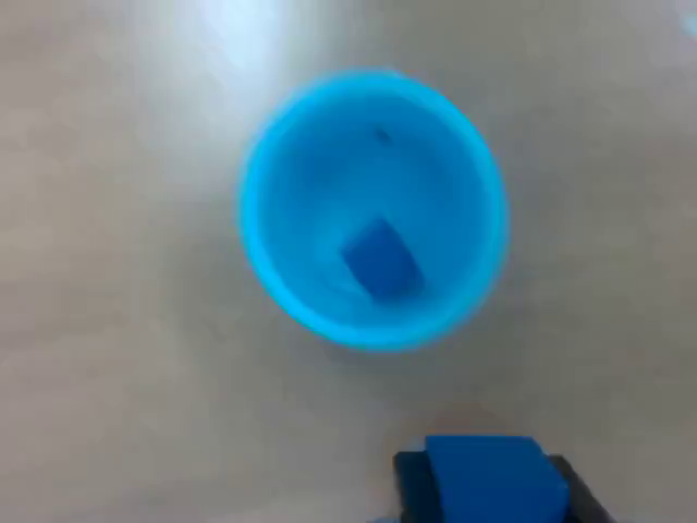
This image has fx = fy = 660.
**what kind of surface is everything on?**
a smooth, greyish-beige surface

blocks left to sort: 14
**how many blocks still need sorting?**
there are 14 blocks left to sort.

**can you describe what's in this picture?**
a blurry view from above of a round light blue container with a darker blue block inside, and another blue block-like shape with black parts beside it at the bottom edge.

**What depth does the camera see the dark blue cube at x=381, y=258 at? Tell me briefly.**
Somewhere near 11.5 inches.

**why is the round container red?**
it isn't red, it's light blue.

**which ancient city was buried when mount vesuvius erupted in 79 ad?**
pompeii was buried by that eruption, along with nearby towns like herculaneum.

